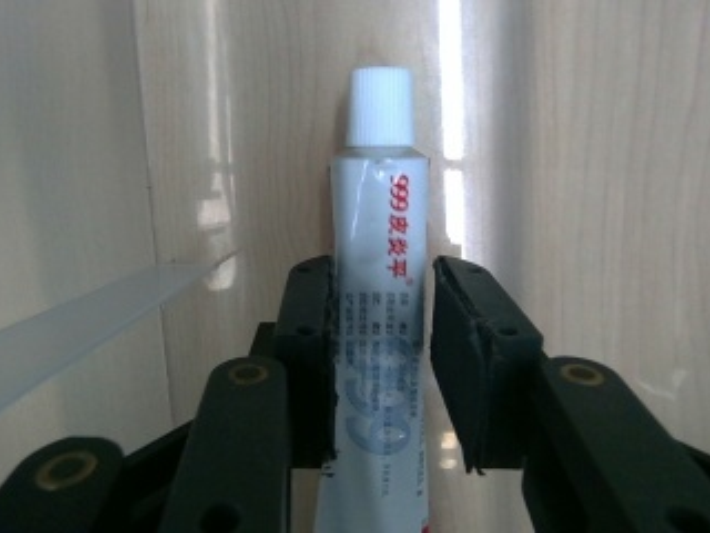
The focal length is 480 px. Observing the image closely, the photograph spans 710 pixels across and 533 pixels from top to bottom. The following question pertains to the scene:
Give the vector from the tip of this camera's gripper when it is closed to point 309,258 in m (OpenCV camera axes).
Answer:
(-0.018, -0.008, 0.014)

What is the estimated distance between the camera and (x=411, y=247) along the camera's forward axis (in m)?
0.09

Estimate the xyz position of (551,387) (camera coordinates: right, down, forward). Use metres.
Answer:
(0.027, 0.017, 0.067)

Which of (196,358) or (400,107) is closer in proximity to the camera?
(400,107)

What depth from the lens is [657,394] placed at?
0.14m

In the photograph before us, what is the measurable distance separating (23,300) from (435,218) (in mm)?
111

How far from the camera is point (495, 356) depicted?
0.240ft

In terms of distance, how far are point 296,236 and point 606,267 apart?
0.269ft

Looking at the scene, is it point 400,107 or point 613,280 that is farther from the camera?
point 613,280

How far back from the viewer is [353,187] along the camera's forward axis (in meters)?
0.09

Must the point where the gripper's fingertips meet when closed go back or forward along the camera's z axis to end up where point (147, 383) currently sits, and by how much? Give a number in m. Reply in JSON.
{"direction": "forward", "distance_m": 0.019}

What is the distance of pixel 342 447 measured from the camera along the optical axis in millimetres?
92

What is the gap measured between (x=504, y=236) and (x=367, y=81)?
0.06 metres

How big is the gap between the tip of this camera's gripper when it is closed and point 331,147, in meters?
0.04

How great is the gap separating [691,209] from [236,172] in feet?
0.39

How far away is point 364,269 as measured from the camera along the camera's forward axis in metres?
0.09

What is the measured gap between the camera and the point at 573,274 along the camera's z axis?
128 mm

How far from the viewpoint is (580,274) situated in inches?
5.05

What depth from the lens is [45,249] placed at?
123mm

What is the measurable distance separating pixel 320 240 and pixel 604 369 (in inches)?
2.91

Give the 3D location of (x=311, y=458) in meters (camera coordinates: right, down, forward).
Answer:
(-0.007, 0.032, 0.080)

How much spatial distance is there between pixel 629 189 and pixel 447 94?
0.05 m

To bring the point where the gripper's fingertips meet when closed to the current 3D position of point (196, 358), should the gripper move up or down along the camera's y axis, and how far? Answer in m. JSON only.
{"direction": "down", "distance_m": 0.019}

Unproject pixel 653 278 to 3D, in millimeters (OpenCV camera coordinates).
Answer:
(79, 3, 129)

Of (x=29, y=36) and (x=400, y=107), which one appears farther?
(x=29, y=36)
